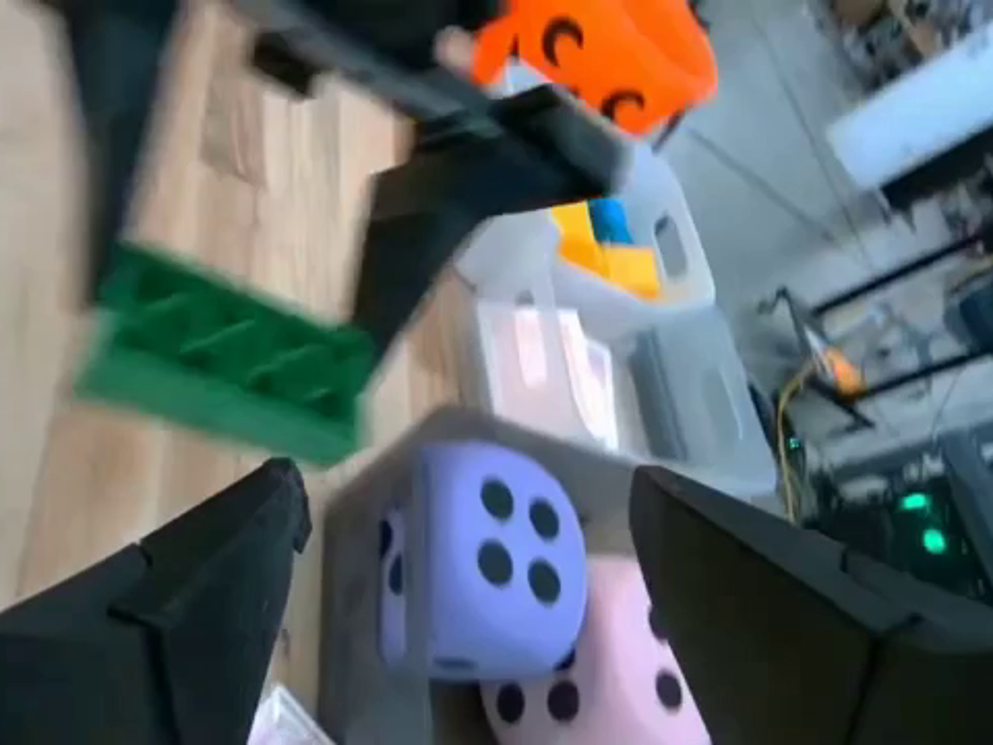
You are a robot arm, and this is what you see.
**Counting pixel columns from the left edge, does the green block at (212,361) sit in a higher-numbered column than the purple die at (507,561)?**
no

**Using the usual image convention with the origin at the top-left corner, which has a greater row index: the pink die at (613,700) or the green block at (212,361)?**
the pink die

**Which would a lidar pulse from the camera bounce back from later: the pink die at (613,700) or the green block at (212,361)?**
the pink die

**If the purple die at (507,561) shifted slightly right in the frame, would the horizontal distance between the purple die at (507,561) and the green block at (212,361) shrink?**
no

